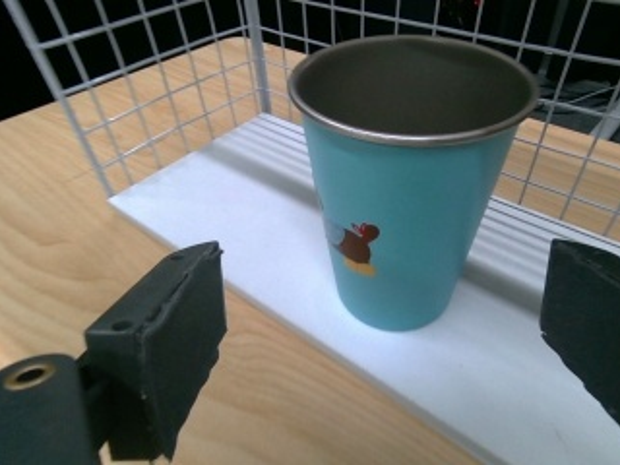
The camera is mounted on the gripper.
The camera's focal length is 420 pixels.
**Question:** Find the distance between the spot at x=283, y=119 and the camera.
A: 399 mm B: 759 mm
**Answer:** A

**Question:** Find the distance between the spot at x=316, y=407 and the camera.
A: 197 mm B: 102 mm C: 53 mm D: 28 mm
**Answer:** A

**Question:** Find the distance between the spot at x=324, y=363 and the camera.
A: 121 mm B: 213 mm
**Answer:** B

**Question:** Find the distance between the spot at x=64, y=235 and the camera.
A: 155 mm B: 302 mm
**Answer:** B

**Question:** Find the distance between the spot at x=421, y=427 and the camera.
A: 111 mm B: 309 mm C: 186 mm D: 67 mm
**Answer:** C

**Question:** Find the distance between the spot at x=146, y=388 and the camera.
A: 13 mm B: 65 mm C: 38 mm D: 22 mm
**Answer:** B

**Question:** For this image, is the spot at x=297, y=183 less than 200 mm away from the camera?
A: No B: Yes
**Answer:** A

